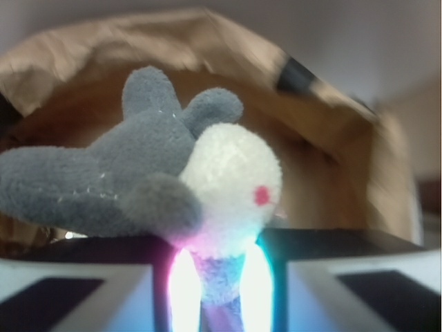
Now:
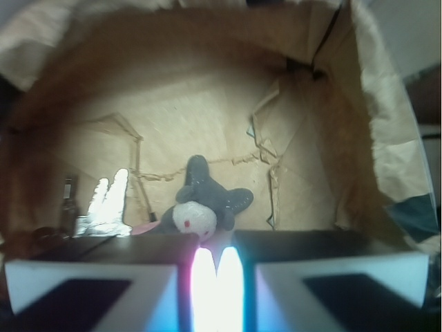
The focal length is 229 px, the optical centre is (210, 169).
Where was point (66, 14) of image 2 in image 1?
[85, 52]
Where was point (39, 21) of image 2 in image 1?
[54, 52]
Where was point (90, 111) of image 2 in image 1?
[96, 138]
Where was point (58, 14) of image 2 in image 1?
[76, 51]
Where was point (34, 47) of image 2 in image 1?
[43, 77]
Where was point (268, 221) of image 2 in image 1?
hidden
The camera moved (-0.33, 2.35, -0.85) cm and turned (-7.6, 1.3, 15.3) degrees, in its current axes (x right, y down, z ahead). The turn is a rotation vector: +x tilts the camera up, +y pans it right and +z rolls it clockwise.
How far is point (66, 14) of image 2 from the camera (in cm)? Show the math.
Same point in image 1: (85, 52)
Lens distortion: too large to triangulate
Depth by eye ≈ 9.1 cm
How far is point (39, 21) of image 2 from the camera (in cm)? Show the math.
Same point in image 1: (54, 52)
Lens distortion: too large to triangulate
Depth by eye ≈ 8.8 cm
